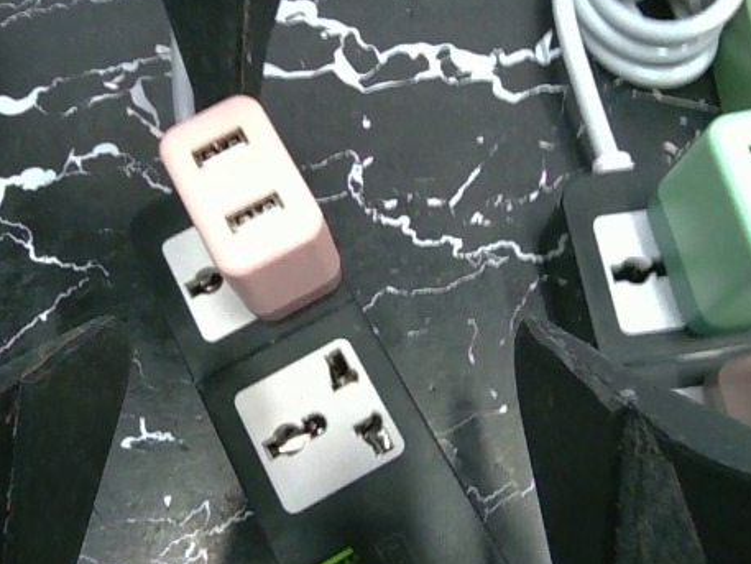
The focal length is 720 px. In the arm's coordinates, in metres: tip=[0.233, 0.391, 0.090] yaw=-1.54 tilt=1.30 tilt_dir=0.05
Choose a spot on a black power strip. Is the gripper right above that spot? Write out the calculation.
Black power strip: at (390, 558)
Where the gripper would land: (331, 379)
Error right in the image ≈ 0.014 m
Error up in the image ≈ -0.042 m
Image right, in the arm's axes = (cos(yaw), sin(yaw)) = (cos(-1.54), sin(-1.54)) = (0.031, -1.000)
Image up, in the arm's axes = (-sin(yaw), cos(yaw)) = (1.000, 0.031)
Move = error right * image right + error up * image up = 0.014 * (0.031, -1.000) + (-0.042) * (1.000, 0.031) = (-0.042, -0.015) m
New position = tip + move = (0.233, 0.391) + (-0.042, -0.015) = (0.191, 0.376) m
Distance to move = sqrt((-0.042)^2 + (-0.015)^2) = 0.045 m
Lined up (within 0.02 m)? 0.045 >= 0.02, so no
